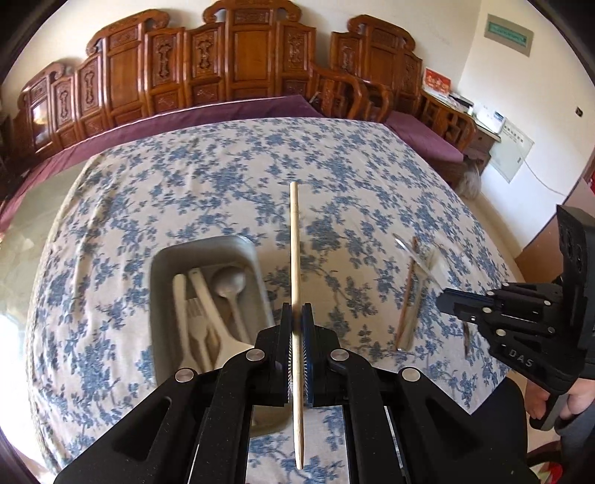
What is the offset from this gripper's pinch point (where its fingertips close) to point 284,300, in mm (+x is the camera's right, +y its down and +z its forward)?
(-15, 22, 143)

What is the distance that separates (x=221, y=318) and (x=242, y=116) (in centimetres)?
89.7

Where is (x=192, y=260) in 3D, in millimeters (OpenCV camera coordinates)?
(-129, 9, 260)

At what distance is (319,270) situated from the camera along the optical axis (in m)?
0.30

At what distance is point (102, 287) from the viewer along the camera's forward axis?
9.47 inches

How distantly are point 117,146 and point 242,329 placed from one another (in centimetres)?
65.3

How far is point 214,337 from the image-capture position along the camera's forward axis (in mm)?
231

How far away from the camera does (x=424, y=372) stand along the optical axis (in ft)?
0.76

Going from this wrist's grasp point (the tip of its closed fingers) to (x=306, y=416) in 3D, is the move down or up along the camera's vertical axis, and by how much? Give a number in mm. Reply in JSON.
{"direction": "down", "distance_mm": 136}

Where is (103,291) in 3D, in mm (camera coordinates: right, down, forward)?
(-278, 54, 237)

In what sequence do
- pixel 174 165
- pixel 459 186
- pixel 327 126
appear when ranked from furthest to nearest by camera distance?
pixel 459 186 > pixel 327 126 > pixel 174 165

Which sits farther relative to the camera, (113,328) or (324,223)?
(324,223)

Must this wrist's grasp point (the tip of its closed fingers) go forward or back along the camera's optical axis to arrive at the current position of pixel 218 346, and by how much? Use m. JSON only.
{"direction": "forward", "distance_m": 0.096}

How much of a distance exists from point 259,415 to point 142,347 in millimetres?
156

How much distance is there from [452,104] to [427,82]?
260 mm

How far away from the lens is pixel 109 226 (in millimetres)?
301

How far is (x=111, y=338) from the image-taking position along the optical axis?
0.672ft

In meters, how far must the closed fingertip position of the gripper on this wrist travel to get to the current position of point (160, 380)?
0.15

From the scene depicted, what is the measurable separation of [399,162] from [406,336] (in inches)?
18.01

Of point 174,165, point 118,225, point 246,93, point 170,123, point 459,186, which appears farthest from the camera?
point 459,186

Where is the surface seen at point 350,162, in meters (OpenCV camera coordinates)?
(0.121, -0.204, 0.480)

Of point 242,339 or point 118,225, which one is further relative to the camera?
point 118,225

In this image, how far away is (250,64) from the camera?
873 mm

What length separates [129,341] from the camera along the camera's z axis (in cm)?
20.9

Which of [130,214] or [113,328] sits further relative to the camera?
[130,214]

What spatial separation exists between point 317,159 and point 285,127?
178 millimetres

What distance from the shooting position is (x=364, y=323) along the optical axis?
266 mm
